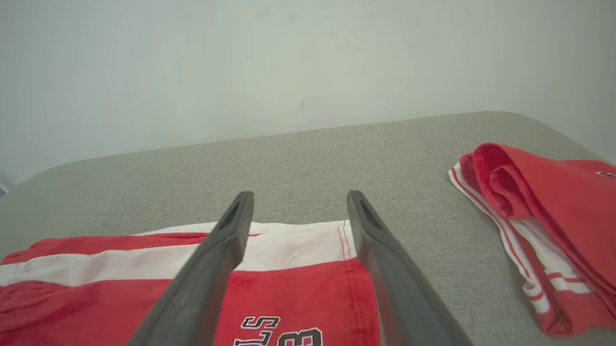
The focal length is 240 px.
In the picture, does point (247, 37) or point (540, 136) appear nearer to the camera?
point (540, 136)

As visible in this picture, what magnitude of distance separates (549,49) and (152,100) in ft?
2.904

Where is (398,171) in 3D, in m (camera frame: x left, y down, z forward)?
(-0.112, 0.000, 0.288)

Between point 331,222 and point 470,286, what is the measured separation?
0.119 meters

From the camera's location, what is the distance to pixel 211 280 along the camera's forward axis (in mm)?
67

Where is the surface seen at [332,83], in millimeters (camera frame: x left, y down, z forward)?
(-58, -198, 525)

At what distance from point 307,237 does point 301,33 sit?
0.426 meters

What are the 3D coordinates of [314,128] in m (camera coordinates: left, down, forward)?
(-0.019, -0.109, 0.590)

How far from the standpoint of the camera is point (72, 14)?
454 mm

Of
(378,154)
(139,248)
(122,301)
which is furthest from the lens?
(378,154)

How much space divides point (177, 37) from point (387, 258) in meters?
0.587

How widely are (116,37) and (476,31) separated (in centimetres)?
74.0

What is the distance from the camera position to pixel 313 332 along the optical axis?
155 millimetres

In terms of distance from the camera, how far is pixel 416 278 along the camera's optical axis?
0.212 ft

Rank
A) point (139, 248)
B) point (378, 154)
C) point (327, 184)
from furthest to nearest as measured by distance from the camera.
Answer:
point (378, 154), point (327, 184), point (139, 248)

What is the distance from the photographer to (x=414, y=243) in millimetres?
210

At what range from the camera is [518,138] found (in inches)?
13.14

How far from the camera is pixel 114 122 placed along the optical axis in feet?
1.952

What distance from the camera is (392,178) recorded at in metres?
0.279

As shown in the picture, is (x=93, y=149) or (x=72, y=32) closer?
(x=72, y=32)

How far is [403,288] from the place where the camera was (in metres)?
0.063

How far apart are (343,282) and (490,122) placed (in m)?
0.381

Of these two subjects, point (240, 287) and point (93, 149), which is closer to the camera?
point (240, 287)
